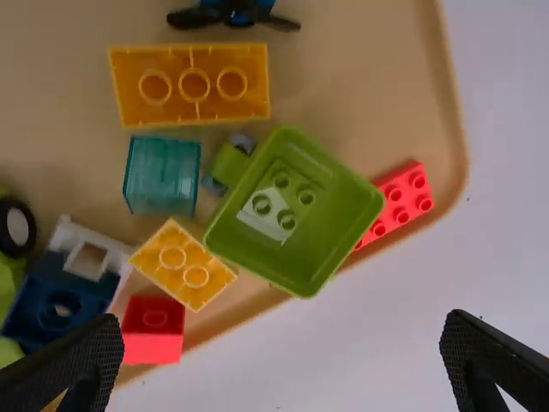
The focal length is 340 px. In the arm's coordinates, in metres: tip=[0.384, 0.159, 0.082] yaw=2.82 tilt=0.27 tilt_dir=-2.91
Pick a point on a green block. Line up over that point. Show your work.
Green block: pixel (298, 210)
Spot straight below the gripper: (249, 236)
Error right in the picture ≈ 0.025 m
Error up in the picture ≈ 0.011 m
Picture right, in the arm's axes = (cos(yaw), sin(yaw)) = (cos(2.82), sin(2.82)) = (-0.949, 0.316)
Picture up, in the arm's axes = (-sin(yaw), cos(yaw)) = (-0.316, -0.949)
Move = error right × picture right + error up × picture up = 0.025 × (-0.949, 0.316) + 0.011 × (-0.316, -0.949) = (-0.027, -0.003) m
New position = tip + move = (0.384, 0.159) + (-0.027, -0.003) = (0.357, 0.156) m
Length of the move = √((-0.027)² + (-0.003)²) = 0.027 m
Lined up before the move (within 0.02 m)? 0.027 ≥ 0.02, so no
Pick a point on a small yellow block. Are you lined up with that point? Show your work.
Small yellow block: pixel (172, 257)
Spot straight below the gripper: (249, 236)
Error right in the picture ≈ -0.037 m
Error up in the picture ≈ -0.015 m
Picture right, in the arm's axes = (cos(yaw), sin(yaw)) = (cos(2.82), sin(2.82)) = (-0.949, 0.316)
Picture up, in the arm's axes = (-sin(yaw), cos(yaw)) = (-0.316, -0.949)
Move = error right × picture right + error up × picture up = -0.037 × (-0.949, 0.316) + (-0.015) × (-0.316, -0.949) = (0.040, 0.003) m
New position = tip + move = (0.384, 0.159) + (0.040, 0.003) = (0.424, 0.162) m
Length of the move = √(0.040² + 0.003²) = 0.040 m
Lined up (within 0.02 m)? 0.040 ≥ 0.02, so no
